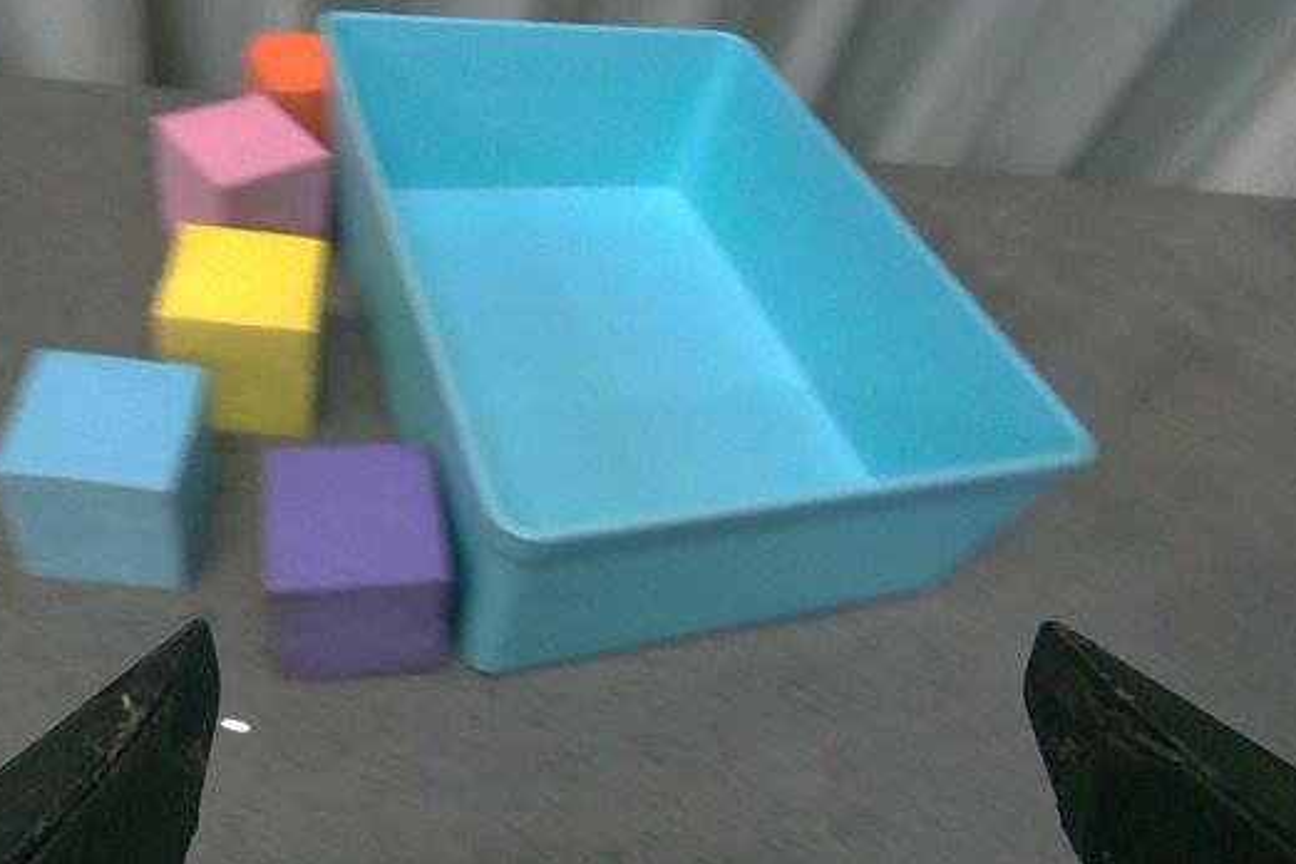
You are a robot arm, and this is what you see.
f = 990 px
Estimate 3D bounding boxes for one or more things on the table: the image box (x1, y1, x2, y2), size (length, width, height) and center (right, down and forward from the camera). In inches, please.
purple cube: [263, 444, 452, 678], [2.4, 2.3, 2.4], [-4.0, 1.9, 13.2] in

